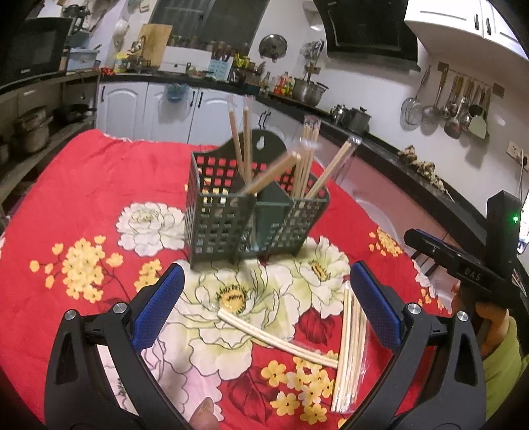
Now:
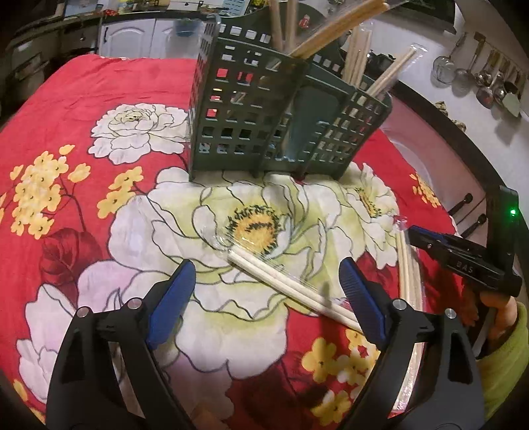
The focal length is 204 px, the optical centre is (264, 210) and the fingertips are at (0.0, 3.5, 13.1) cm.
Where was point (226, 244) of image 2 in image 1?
[216, 308]
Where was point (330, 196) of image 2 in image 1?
[285, 272]
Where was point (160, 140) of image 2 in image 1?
[168, 239]
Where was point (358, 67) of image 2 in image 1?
[305, 171]
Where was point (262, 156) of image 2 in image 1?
[236, 251]
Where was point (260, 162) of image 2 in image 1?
[235, 254]
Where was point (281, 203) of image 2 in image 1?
[248, 281]
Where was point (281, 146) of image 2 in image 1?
[249, 241]
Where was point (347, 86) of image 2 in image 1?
[289, 199]
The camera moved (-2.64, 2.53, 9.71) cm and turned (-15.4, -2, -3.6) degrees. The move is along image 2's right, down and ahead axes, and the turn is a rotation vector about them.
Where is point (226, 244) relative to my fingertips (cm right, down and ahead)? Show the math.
In image 1: (216, 308)
Lens distortion: too large to triangulate
Depth by eye ≈ 12.5 cm
Right of the camera = (x - centre x) · depth / focal length = (226 - 264) · 12.5 / 204 = -2.3 cm
Down from the camera = (y - centre y) · depth / focal length = (244 - 210) · 12.5 / 204 = 2.1 cm
From the fingertips = (right, down, depth) - fingertips = (-2.3, 2.1, 12.5) - (0.0, 3.5, 13.1) = (-2.3, -1.4, -0.6) cm
Would closing now pinch that exact spot? maybe
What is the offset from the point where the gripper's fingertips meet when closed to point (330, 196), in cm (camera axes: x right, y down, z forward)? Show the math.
In image 1: (285, 272)
Lens distortion: small
Corrected for the turn = (285, 272) rotated by (15.4, 2, 3.6) degrees = (289, 217)
Disparity in x = 289 - 330 = -41 px
Pixels from centre = 289 - 264 = 25 px
Depth = (focal length · move right - pixels from centre · move ahead) / disparity = (204 · (-2.64) - 25 · 9.71) / (-41) = (-538.56 - 242.75) / (-41) = -781.31 / (-41) = 19.1 cm
Right of the camera ≈ 6.5 cm
Down from the camera ≈ -1.4 cm
From the fingertips = (right, down, depth) - fingertips = (6.5, -1.4, 19.1) - (0.0, 3.5, 13.1) = (6.5, -4.9, 6.0) cm
Would closing now pinch that exact spot? no
